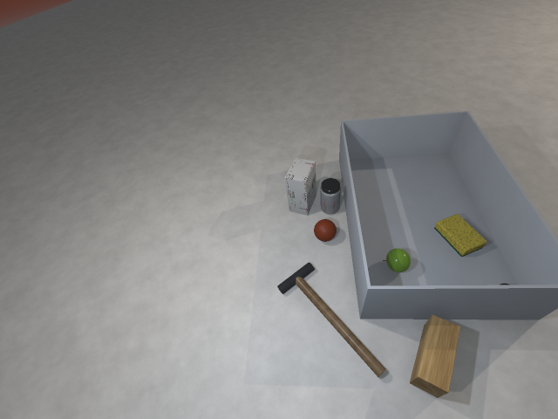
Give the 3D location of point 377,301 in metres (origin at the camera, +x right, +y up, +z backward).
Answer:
(0.215, -0.200, -0.620)

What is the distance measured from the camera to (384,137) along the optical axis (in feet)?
3.267

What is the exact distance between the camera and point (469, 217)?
850 millimetres

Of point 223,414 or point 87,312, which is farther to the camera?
point 87,312

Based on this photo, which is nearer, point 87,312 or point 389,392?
point 389,392

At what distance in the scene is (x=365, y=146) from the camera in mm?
1028

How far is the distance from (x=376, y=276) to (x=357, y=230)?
0.175 m

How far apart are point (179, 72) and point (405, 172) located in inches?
60.25

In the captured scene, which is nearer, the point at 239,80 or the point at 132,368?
the point at 132,368

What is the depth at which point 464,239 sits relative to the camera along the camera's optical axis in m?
0.771

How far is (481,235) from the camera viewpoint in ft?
2.652

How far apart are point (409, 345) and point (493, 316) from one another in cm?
20.1

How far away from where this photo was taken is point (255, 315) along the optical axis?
74.2 cm

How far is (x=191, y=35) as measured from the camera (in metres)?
2.228

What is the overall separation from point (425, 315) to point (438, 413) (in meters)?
0.188

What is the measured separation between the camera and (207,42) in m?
2.086

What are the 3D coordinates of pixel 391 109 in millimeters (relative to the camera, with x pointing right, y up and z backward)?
(498, 441, -1260)
